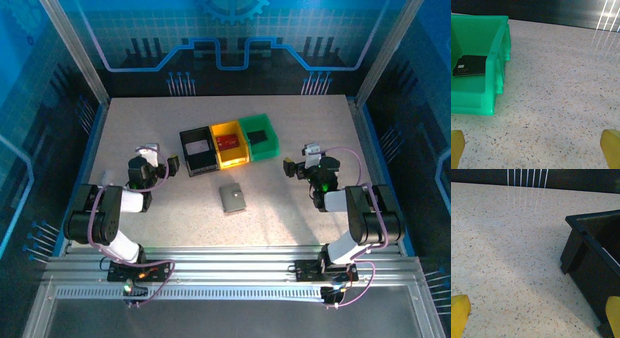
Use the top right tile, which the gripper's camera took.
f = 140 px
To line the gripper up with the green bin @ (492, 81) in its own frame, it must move 0.6 cm up.
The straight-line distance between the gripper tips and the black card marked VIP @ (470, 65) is 21.4 cm.
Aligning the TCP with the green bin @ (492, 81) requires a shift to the left.
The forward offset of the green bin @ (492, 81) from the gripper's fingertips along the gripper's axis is 7.9 cm.
